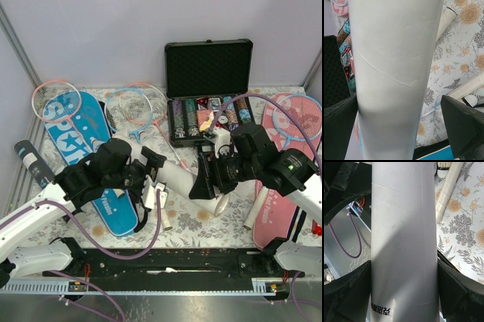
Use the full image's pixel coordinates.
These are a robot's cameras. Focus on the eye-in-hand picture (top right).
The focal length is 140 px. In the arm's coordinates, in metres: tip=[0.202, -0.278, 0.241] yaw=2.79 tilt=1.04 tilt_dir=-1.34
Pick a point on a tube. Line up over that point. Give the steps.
Tube: pixel (394, 66)
Where the gripper would land: (401, 99)
Gap right in the picture ≈ 0.028 m, ignoring height (the point only appears left of the landing spot because of the viewpoint)
Gap up in the picture ≈ 0.033 m
Picture right, in the arm's axes = (cos(yaw), sin(yaw)) = (cos(2.79), sin(2.79)) = (-0.939, 0.344)
Picture up, in the arm's axes = (-sin(yaw), cos(yaw)) = (-0.344, -0.939)
Move = gap right × picture right + gap up × picture up = 0.028 × (-0.939, 0.344) + 0.033 × (-0.344, -0.939) = (-0.038, -0.021) m
Target = tip + move = (0.202, -0.278) + (-0.038, -0.021) = (0.164, -0.299) m
Distance to move = √((-0.038)² + (-0.021)²) = 0.043 m
Lined up before the move (within 0.02 m)? 0.043 ≥ 0.02, so no
